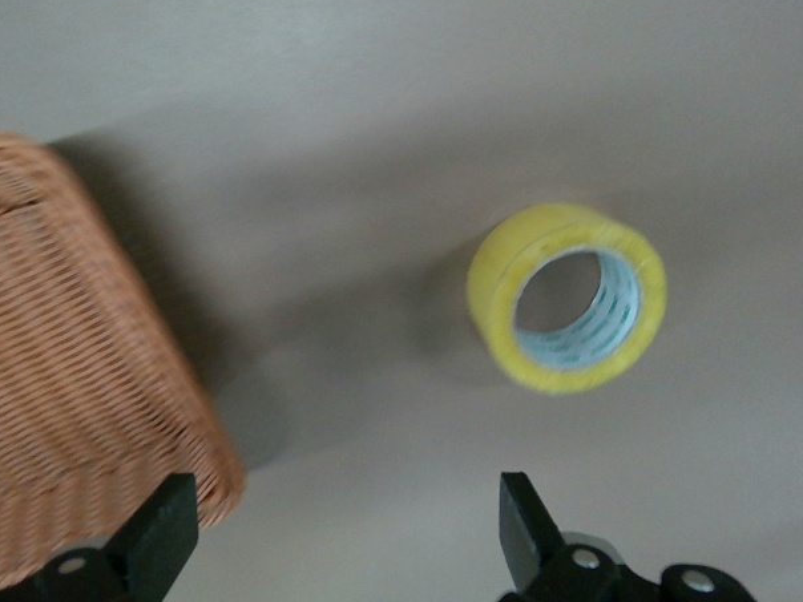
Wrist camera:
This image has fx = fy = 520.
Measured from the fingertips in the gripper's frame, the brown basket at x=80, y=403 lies 0.190 m to the left, 0.029 m down and 0.172 m forward.
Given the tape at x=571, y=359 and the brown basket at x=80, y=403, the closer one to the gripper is the tape.
